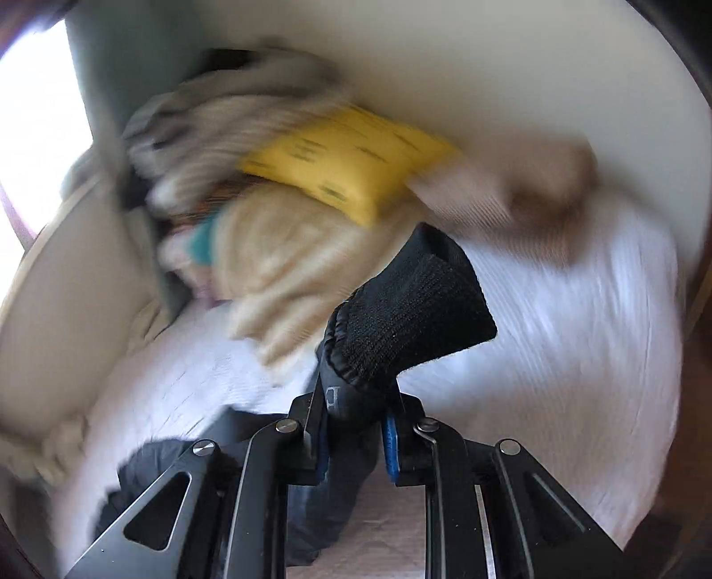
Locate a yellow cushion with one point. column 346, row 165
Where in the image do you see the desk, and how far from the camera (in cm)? I'd need a view that shows the desk, and this one doesn't.
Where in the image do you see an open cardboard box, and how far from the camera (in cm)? I can't find the open cardboard box in this picture.
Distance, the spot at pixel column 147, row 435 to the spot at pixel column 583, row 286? The distance is about 69.8 cm.
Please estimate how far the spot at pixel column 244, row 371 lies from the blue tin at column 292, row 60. I don't see a blue tin.
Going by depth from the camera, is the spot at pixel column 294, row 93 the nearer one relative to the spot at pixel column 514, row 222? nope
